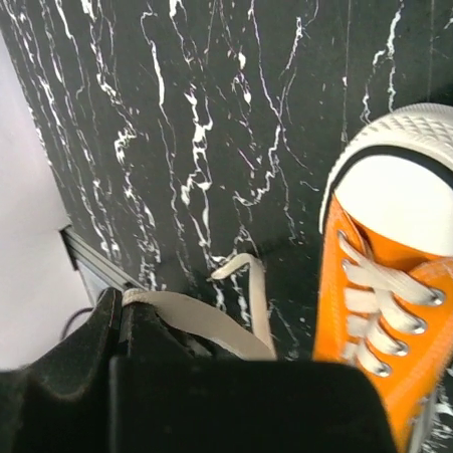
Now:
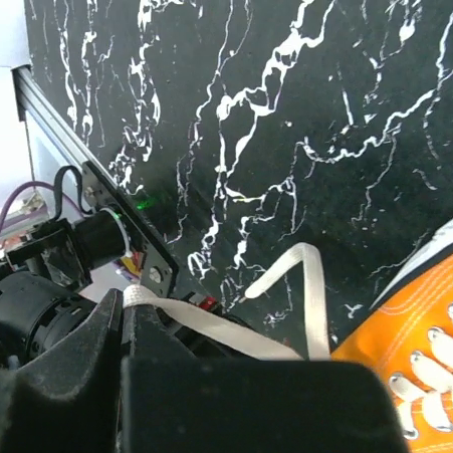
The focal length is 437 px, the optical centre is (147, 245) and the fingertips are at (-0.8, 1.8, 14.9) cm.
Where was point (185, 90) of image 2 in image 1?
[159, 194]
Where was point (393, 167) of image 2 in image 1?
[289, 186]
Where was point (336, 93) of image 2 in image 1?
[236, 152]
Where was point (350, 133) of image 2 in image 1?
[255, 175]
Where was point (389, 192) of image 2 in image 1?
[297, 206]
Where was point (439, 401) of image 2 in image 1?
[365, 347]
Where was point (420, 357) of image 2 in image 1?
[347, 317]
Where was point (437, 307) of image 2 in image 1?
[338, 271]
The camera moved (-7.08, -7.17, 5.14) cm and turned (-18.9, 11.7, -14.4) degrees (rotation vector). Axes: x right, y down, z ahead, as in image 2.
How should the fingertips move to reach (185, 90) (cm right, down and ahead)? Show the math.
Same point in image 1: (159, 194)
Lens distortion: small
With the camera's turn undone = (159, 194) rotated by (18.9, -11.7, 14.4) degrees = (99, 29)
Shift in x = 99 − 185 = -86 px
Pixels from centre = 99 − 147 = -48 px
Depth = (focal length × move right − pixels from centre × move ahead) ÷ shift = (437 × (-7.08) − (-48) × 5.14) ÷ (-86) = (-3093.96 − (-246.72)) ÷ (-86) = -2847.24 ÷ (-86) = 33.1 cm
Right of the camera = (x − centre x) × depth ÷ focal length = (185 − 147) × 33.1 ÷ 437 = 2.9 cm
Down from the camera = (y − centre y) × depth ÷ focal length = (90 − 245) × 33.1 ÷ 437 = -11.7 cm
From the fingertips = (right, down, depth) − fingertips = (2.9, -11.7, 33.1) − (-0.8, 1.8, 14.9) = (3.7, -13.5, 18.2) cm
Is that point where the fingertips would close? no
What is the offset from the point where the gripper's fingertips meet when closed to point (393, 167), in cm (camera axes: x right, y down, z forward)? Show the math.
Same point in image 1: (289, 186)
Lens distortion: small
With the camera's turn undone = (289, 186) rotated by (18.9, -11.7, 14.4) degrees = (233, 64)
Shift in x = 233 − 393 = -160 px
Pixels from centre = 233 − 147 = 86 px
Depth = (focal length × move right − pixels from centre × move ahead) ÷ shift = (437 × (-7.08) − 86 × 5.14) ÷ (-160) = (-3093.96 − 442.04) ÷ (-160) = -3536 ÷ (-160) = 22.1 cm
Right of the camera ≈ 12.6 cm
Down from the camera ≈ -4.0 cm
From the fingertips = (right, down, depth) − fingertips = (12.6, -4.0, 22.1) − (-0.8, 1.8, 14.9) = (13.4, -5.8, 7.2) cm
Is that point where the fingertips would close? no
